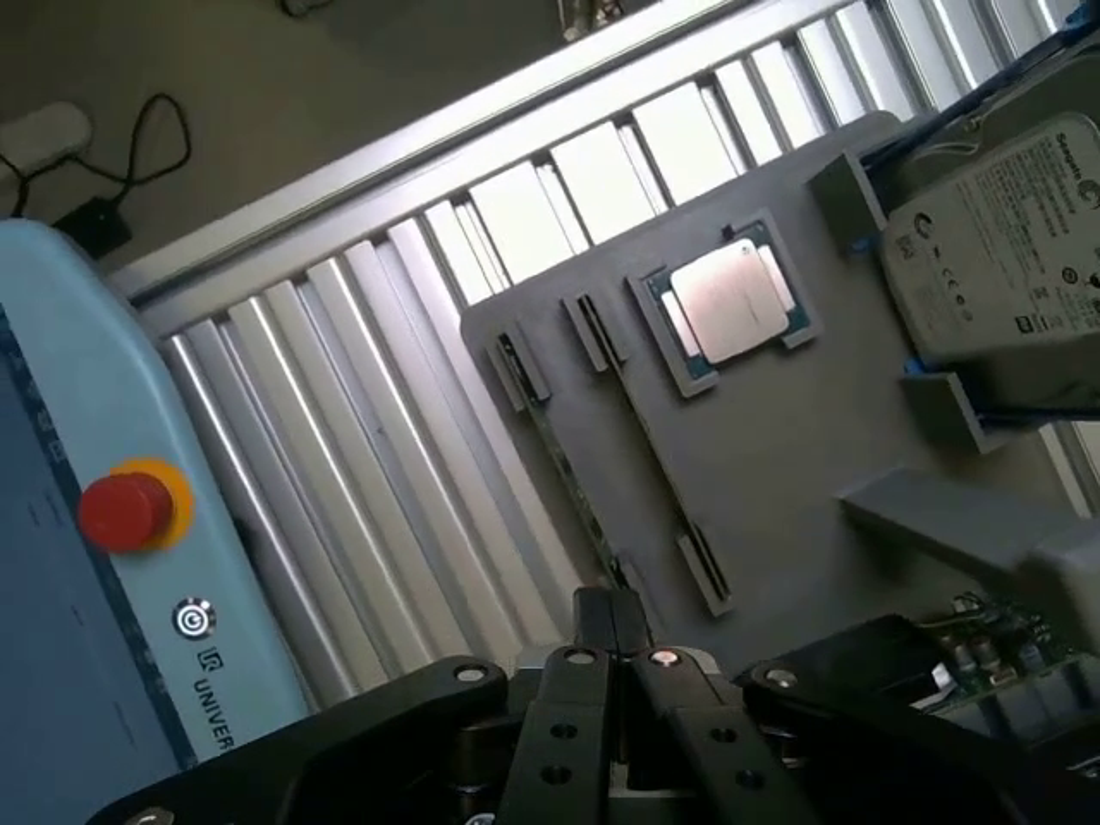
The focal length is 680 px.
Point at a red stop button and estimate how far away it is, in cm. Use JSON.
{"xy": [124, 514], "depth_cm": 24.6}
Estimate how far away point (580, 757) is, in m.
0.08
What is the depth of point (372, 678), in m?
0.31
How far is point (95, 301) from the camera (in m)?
0.26
